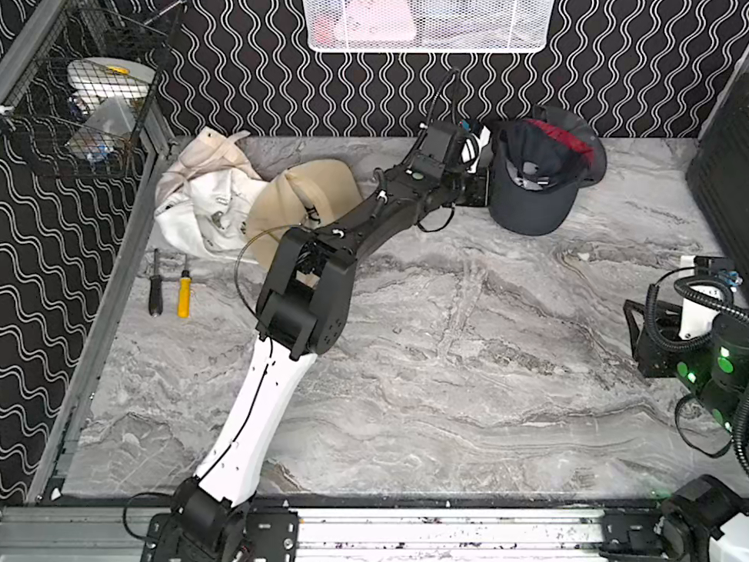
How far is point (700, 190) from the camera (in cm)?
108.9
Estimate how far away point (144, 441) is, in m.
0.845
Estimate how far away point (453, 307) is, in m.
0.986
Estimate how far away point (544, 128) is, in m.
1.159
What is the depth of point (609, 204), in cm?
113.1
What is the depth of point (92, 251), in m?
1.012
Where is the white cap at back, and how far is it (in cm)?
(210, 214), 104.7 cm
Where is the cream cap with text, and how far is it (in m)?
(210, 151), 1.152 m
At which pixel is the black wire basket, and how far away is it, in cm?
(84, 101), 84.3 cm
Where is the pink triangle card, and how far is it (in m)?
(379, 11), 0.884 m
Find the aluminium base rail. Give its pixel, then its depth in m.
(372, 540), 0.773 m
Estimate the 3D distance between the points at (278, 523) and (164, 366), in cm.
31.1
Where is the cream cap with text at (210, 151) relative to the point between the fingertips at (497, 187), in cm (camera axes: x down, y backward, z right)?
-7.7, -12.3, -55.8
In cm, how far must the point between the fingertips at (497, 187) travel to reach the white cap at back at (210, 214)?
52.4
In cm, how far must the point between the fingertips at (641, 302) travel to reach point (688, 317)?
8.6
